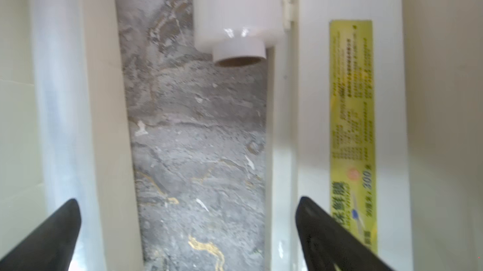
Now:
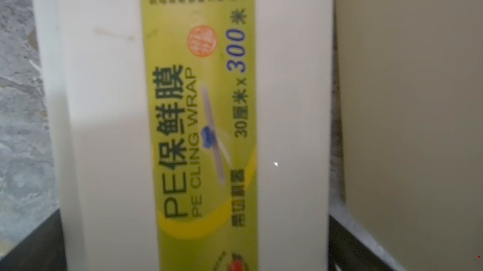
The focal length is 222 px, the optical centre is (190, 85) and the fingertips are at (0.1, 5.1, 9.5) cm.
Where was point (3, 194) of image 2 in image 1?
[219, 219]
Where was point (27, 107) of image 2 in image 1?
[240, 177]
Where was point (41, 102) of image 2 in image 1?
[246, 176]
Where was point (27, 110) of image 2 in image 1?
[239, 178]
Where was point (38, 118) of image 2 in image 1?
[244, 183]
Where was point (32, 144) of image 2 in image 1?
[238, 196]
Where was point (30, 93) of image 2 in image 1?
[242, 170]
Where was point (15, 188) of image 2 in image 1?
[225, 217]
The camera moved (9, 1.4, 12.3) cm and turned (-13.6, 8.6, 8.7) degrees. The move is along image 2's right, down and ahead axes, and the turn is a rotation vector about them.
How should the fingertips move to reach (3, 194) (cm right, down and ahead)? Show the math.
In image 1: (219, 219)
Lens distortion: small
With the camera's turn undone = (219, 219) rotated by (13.6, -8.6, -8.7) degrees = (198, 151)
Disparity in x = 198 - 3 = 195 px
Pixels from centre = 198 - 190 = 8 px
Depth = (focal length × move right - pixels from centre × move ahead) / disparity = (222 × 9 - 8 × 12.3) / 195 = (1998 - 98.4) / 195 = 1899.6 / 195 = 9.7 cm
Right of the camera ≈ -8.2 cm
Down from the camera ≈ 4.5 cm
From the fingertips = (right, down, depth) - fingertips = (-8.2, 4.5, 9.7) - (0.1, 5.1, 9.5) = (-8.3, -0.6, 0.2) cm
Is that point where the fingertips would close? no
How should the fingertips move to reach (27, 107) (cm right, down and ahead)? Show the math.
In image 1: (240, 177)
Lens distortion: small
With the camera's turn undone = (240, 177) rotated by (13.6, -8.6, -8.7) degrees = (212, 113)
Disparity in x = 212 - 27 = 185 px
Pixels from centre = 212 - 190 = 22 px
Depth = (focal length × move right - pixels from centre × move ahead) / disparity = (222 × 9 - 22 × 12.3) / 185 = (1998 - 270.6) / 185 = 1727.4 / 185 = 9.3 cm
Right of the camera = (x - centre x) × depth / focal length = (27 - 190) × 9.3 / 222 = -6.8 cm
Down from the camera = (y - centre y) × depth / focal length = (107 - 85) × 9.3 / 222 = 0.9 cm
From the fingertips = (right, down, depth) - fingertips = (-6.8, 0.9, 9.3) - (0.1, 5.1, 9.5) = (-6.9, -4.2, -0.2) cm
Is that point where the fingertips would close? no
